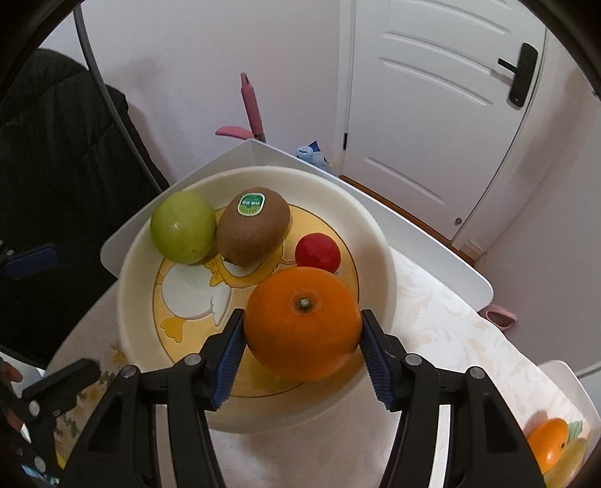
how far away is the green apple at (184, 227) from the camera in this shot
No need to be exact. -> about 14 cm
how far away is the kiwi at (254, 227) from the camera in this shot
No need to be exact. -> about 15 cm
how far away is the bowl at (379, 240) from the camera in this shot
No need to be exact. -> about 15 cm
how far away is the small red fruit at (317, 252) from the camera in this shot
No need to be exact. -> about 15 cm
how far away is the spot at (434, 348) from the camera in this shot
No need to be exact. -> about 14 cm
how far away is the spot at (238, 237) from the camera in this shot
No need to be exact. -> about 15 cm
